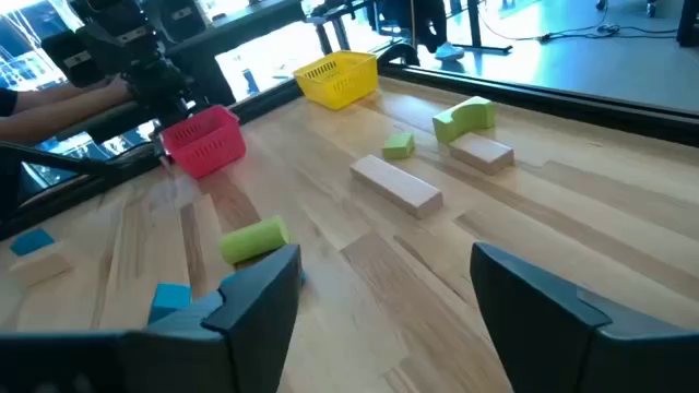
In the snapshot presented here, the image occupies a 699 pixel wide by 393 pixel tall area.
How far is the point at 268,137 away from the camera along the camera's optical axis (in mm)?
583

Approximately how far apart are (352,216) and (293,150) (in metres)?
0.207

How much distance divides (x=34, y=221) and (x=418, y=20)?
332.5 cm

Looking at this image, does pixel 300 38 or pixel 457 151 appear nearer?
pixel 457 151

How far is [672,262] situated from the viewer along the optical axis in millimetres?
214

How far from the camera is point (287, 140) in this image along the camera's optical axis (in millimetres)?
547

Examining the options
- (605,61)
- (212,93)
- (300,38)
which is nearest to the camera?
(212,93)

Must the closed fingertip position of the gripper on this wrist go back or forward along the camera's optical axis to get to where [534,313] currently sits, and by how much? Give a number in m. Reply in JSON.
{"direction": "back", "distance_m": 0.034}

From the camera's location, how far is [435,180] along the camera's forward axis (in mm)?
351

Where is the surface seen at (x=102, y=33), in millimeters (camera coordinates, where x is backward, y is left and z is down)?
(-448, 325, -210)

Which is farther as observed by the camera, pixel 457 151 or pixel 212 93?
pixel 212 93

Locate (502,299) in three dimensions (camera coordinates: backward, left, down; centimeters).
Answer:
(-8.7, -3.6, 2.5)

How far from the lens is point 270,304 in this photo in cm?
7.9

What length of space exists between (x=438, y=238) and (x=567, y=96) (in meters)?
0.237

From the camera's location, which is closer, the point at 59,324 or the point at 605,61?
the point at 59,324

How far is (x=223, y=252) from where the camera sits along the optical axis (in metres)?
0.330

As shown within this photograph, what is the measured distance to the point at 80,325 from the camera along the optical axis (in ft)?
1.100

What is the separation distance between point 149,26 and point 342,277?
1.416 feet

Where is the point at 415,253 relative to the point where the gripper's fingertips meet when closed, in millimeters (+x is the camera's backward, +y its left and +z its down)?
(-173, -37, 27)

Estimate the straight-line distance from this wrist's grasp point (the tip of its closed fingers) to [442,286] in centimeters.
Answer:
15.5

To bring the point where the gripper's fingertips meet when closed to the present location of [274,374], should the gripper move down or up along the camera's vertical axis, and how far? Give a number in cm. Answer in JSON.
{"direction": "down", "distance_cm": 2.4}

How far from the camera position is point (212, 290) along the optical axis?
32.0cm

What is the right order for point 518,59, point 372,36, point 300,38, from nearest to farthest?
point 518,59 < point 300,38 < point 372,36

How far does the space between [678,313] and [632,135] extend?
18.8 cm

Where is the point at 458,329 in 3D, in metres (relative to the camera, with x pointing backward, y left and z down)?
(-0.221, -0.064, 0.083)

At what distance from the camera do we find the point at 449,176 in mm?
349

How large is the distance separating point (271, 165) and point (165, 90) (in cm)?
27.6
